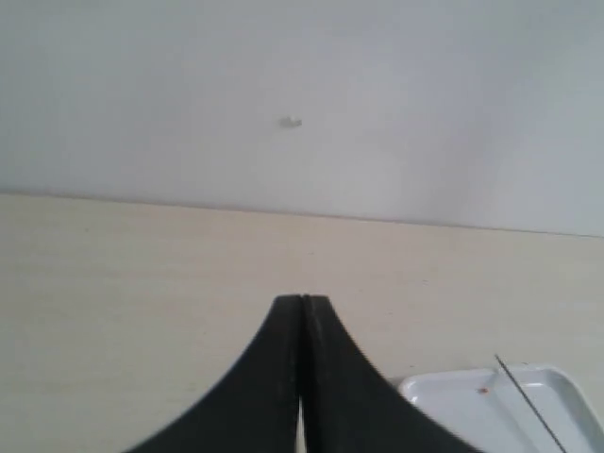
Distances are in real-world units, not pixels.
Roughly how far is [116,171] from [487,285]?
431mm

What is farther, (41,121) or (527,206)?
(527,206)

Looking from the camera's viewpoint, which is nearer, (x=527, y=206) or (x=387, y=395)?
(x=387, y=395)

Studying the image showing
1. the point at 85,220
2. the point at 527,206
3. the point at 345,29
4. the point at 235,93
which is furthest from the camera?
the point at 527,206

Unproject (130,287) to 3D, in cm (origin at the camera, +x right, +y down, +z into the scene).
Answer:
(-15.6, 7.6, 43.0)

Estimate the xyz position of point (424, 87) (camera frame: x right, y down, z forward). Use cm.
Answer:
(12.0, -11.4, 45.3)

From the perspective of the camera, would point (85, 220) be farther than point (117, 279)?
Yes

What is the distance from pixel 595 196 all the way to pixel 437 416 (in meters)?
0.388

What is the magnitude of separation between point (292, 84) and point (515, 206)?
0.349 m

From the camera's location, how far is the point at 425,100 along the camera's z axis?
0.464 m

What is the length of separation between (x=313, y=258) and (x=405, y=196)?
14.2 centimetres

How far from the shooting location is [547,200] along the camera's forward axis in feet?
1.973

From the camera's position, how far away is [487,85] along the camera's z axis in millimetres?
461

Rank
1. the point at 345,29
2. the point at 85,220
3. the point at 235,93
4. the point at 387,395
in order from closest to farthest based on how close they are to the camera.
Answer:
the point at 387,395, the point at 345,29, the point at 235,93, the point at 85,220

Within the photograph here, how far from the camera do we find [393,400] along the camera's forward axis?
7.2 centimetres

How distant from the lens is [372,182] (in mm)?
537

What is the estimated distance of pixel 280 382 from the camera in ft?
0.253

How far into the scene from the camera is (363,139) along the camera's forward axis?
0.490 metres

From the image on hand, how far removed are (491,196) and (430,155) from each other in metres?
0.121

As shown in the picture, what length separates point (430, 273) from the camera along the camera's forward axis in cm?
53.5

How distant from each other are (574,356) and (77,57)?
0.560 m

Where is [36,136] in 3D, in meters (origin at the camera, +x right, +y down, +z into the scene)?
(-0.248, -0.065, 0.441)

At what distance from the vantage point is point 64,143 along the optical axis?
451 mm
